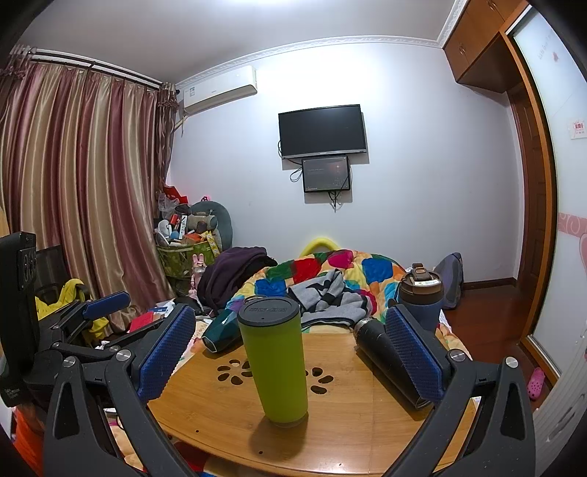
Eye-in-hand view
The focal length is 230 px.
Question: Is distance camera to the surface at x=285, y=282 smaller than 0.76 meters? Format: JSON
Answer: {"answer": false}

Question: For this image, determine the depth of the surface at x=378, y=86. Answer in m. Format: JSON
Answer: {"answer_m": 1.59}

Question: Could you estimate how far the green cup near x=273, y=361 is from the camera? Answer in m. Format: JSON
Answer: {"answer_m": 0.21}

